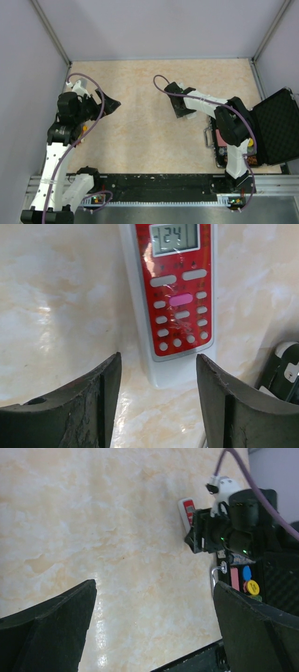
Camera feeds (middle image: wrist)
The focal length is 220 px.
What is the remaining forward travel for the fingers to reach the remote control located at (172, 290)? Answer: Estimated 0.7 inches.
